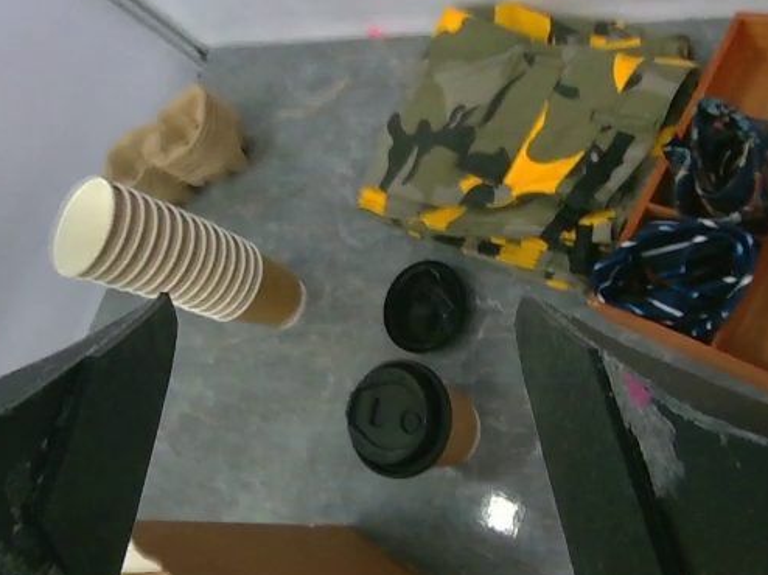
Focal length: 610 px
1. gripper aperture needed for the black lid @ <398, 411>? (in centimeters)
8.1 centimeters
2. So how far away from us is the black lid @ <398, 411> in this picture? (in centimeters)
45.8 centimeters
